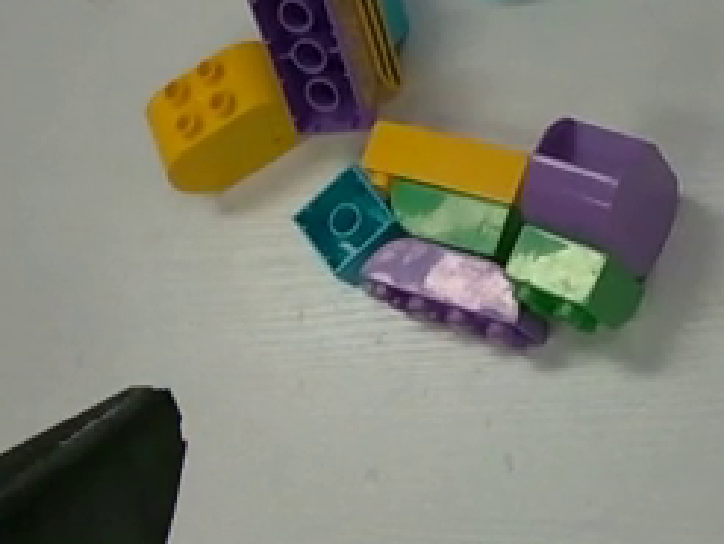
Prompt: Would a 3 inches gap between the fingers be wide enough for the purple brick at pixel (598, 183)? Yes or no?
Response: yes

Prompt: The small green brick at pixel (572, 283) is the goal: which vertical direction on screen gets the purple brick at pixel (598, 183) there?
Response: down

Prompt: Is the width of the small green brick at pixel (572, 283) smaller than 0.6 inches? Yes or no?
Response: no

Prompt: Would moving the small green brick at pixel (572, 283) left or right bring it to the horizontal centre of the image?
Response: left

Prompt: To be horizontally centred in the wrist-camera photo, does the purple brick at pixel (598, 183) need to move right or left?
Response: left

